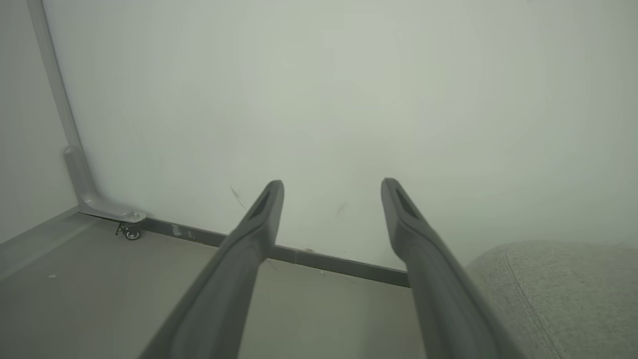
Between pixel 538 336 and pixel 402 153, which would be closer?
pixel 538 336

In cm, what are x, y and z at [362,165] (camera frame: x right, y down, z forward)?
(9.3, -7.1, 53.7)

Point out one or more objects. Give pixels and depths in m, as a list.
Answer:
- small caster (131, 234): 0.726 m
- grey seat (558, 288): 0.214 m

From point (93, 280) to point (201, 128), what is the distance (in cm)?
46.1

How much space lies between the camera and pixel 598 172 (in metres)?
0.43

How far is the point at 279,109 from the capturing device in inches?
20.63

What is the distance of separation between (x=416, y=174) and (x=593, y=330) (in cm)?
37.5

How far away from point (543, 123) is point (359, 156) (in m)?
0.33

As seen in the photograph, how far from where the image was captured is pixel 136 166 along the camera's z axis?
0.68 metres

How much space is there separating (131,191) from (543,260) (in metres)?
0.93

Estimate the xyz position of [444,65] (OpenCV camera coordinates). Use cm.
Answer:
(21.5, -22.8, 42.1)

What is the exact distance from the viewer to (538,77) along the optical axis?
1.295ft

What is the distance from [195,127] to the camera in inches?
23.19

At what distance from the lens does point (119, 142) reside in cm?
66.0

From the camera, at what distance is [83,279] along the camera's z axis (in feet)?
1.95

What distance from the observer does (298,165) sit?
22.50 inches

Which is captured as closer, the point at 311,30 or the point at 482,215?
the point at 311,30

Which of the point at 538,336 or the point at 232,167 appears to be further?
the point at 232,167
